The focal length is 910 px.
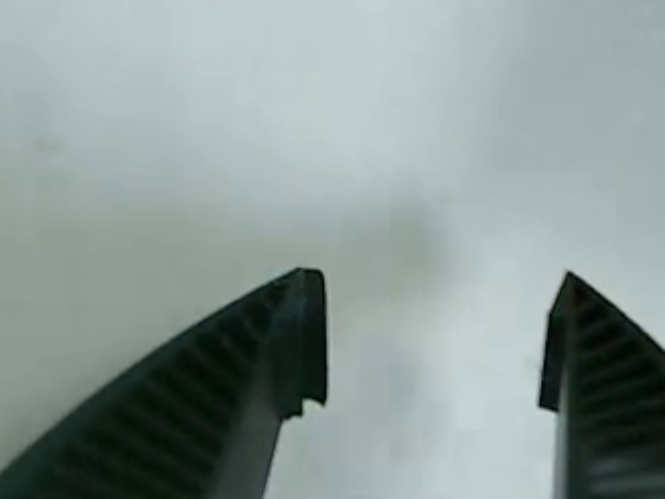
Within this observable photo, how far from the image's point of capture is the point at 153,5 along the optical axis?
14.7cm

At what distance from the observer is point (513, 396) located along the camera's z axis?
0.483 ft

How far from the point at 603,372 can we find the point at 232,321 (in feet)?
0.152

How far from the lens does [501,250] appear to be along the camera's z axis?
0.488ft

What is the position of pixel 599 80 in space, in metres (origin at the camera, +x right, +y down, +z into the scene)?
(0.045, -0.029, 0.152)

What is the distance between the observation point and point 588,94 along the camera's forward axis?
0.152m

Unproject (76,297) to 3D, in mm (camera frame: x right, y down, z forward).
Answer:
(-39, 7, 143)

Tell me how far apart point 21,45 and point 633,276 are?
10.6 cm

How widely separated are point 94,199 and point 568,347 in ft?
0.250

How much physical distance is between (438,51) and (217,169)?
0.042m

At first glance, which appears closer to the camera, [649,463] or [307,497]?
[649,463]

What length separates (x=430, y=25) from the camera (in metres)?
0.150

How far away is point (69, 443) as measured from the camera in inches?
3.84

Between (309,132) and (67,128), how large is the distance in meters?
0.038

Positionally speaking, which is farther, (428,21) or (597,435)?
(428,21)

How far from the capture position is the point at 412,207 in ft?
0.486

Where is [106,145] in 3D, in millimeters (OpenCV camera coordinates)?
(-36, -17, 145)

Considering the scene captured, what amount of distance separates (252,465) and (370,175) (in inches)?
2.18

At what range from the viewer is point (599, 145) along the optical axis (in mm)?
151

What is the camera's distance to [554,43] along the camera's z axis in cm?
15.2
